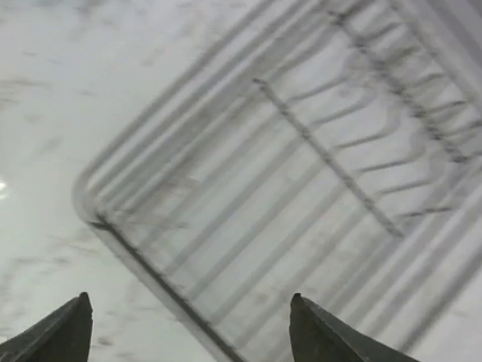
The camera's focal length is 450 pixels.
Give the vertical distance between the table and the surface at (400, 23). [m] It's 0.000 m up.
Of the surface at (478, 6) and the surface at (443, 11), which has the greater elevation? It's the surface at (478, 6).
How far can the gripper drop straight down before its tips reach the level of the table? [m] The tips are 0.264 m up.
